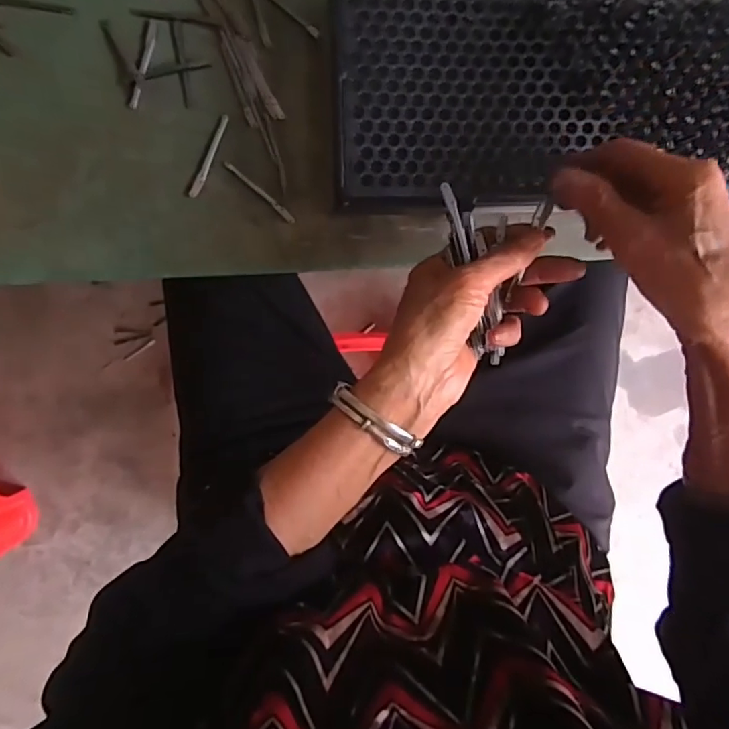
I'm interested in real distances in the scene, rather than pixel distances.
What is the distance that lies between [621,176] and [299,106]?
0.803 ft

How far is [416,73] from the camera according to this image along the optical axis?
1.148 feet

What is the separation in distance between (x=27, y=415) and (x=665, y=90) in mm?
1080

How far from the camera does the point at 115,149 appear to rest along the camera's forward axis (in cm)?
40.3

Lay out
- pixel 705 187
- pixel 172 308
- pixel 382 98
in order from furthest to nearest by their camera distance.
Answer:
1. pixel 172 308
2. pixel 382 98
3. pixel 705 187

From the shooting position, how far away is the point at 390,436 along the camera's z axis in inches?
11.89

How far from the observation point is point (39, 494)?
1.022 m

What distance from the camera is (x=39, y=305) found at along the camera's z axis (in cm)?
94.4

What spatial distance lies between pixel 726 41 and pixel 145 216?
42.8 centimetres

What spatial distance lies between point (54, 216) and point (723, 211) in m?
0.444

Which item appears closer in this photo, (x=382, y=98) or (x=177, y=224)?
(x=382, y=98)

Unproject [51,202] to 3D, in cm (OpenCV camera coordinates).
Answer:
(-23.8, -12.4, 40.2)

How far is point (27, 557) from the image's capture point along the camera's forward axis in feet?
3.383

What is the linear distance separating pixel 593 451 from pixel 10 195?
529 mm

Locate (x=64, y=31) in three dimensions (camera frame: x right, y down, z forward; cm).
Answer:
(-22.3, -24.7, 39.0)

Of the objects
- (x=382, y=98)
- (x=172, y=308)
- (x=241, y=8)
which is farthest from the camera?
(x=172, y=308)

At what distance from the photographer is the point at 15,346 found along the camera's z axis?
967mm

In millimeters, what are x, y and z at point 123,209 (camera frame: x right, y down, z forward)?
(-185, -119, 407)

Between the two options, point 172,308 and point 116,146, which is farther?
point 172,308

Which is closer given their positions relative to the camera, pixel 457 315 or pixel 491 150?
pixel 457 315

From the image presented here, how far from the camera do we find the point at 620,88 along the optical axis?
0.351 m

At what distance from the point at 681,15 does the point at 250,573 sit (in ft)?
1.454

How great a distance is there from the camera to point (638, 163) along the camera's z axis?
0.942 feet
